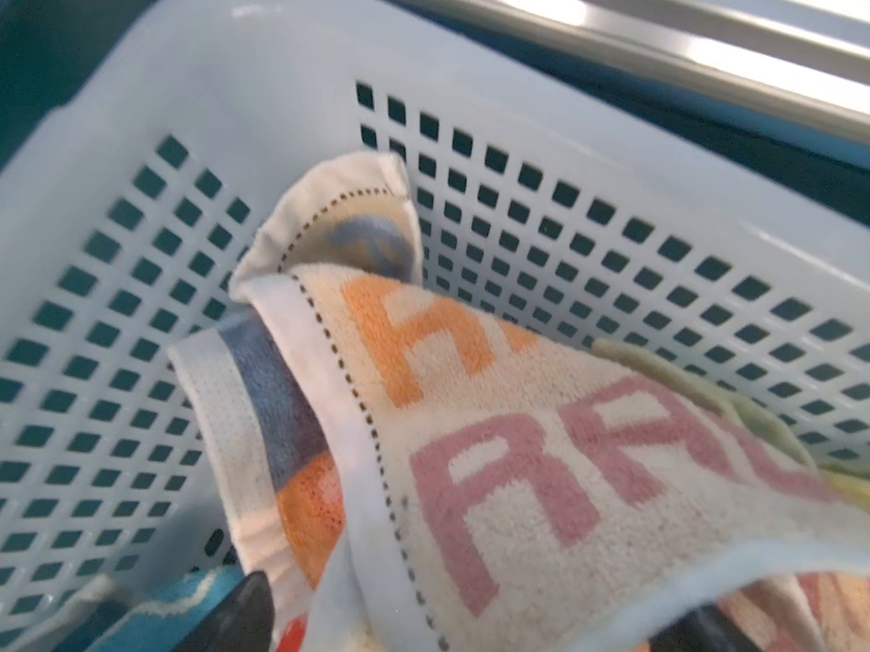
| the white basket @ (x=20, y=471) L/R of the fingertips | Left |
